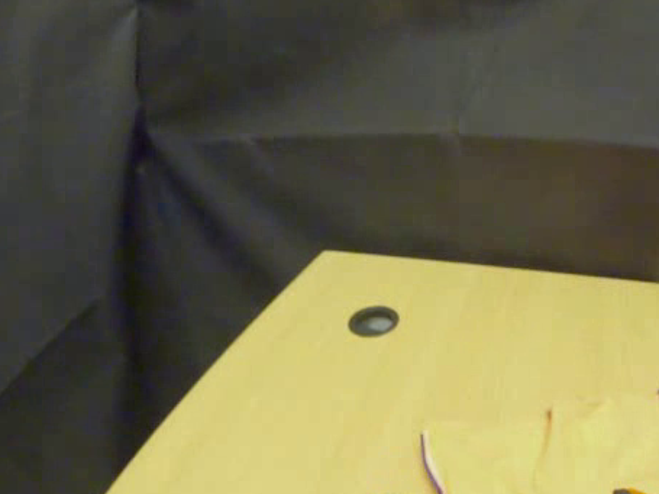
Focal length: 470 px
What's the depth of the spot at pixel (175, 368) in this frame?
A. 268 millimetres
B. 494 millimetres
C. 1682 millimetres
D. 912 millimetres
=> D.
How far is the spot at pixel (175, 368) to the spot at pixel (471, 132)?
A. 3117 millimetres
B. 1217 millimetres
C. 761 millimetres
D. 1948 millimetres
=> C.
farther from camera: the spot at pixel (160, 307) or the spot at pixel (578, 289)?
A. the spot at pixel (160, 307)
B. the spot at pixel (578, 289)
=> A.
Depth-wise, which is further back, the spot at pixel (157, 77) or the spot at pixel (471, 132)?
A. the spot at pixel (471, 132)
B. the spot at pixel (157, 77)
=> B.
